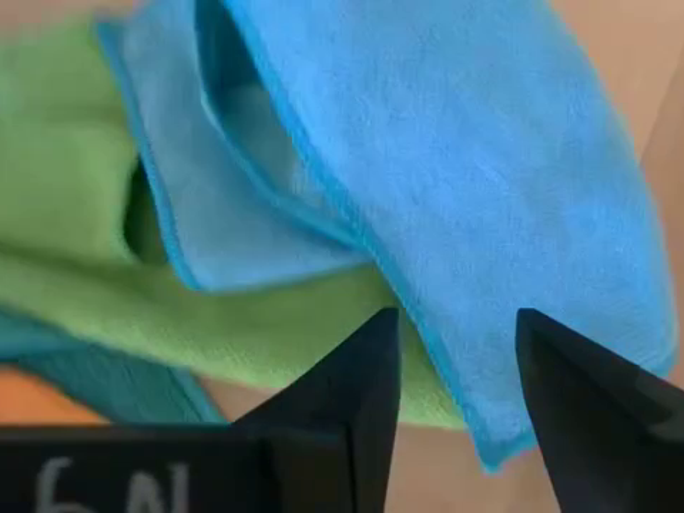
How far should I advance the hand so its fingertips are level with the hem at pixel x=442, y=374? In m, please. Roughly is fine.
approx. 0.03 m

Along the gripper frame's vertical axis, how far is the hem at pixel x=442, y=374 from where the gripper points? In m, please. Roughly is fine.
0.04 m down

